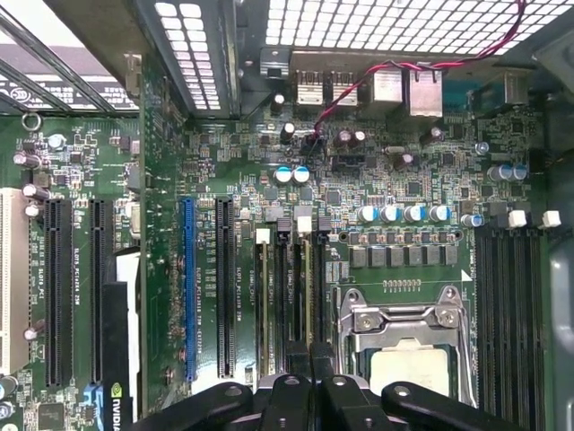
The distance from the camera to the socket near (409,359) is 187 millimeters.
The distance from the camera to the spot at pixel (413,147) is 198 millimeters.
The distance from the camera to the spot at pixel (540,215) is 188 millimeters.
